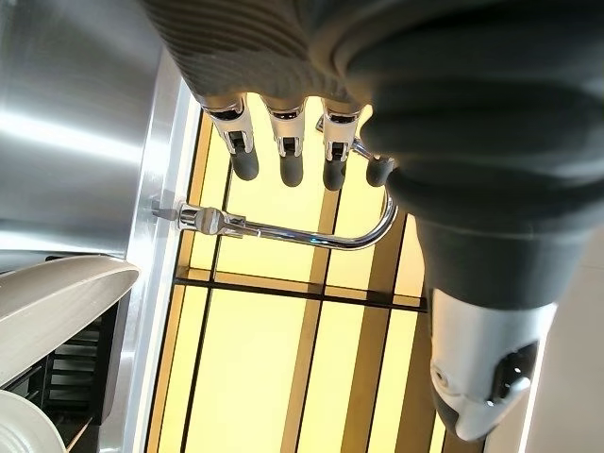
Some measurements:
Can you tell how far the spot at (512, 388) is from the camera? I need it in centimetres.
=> The spot at (512, 388) sits about 6.8cm away.
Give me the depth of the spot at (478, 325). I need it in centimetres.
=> 6.5cm.
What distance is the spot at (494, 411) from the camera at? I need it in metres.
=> 0.072m from the camera.
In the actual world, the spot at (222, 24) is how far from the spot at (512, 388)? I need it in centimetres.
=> Roughly 10.5cm.
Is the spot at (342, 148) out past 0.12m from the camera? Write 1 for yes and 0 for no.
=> 1
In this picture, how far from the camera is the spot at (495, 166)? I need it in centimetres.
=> The camera is 5.0cm from the spot at (495, 166).
